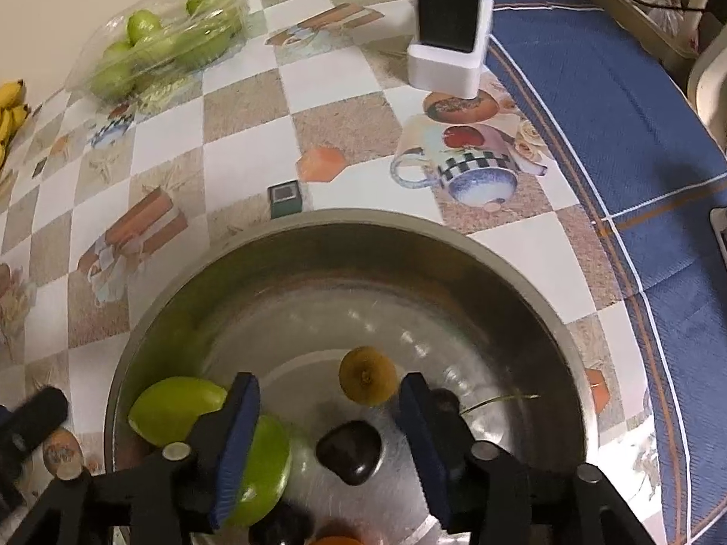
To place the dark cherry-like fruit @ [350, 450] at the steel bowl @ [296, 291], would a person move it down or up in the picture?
up
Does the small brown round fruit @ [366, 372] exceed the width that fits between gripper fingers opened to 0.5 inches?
yes
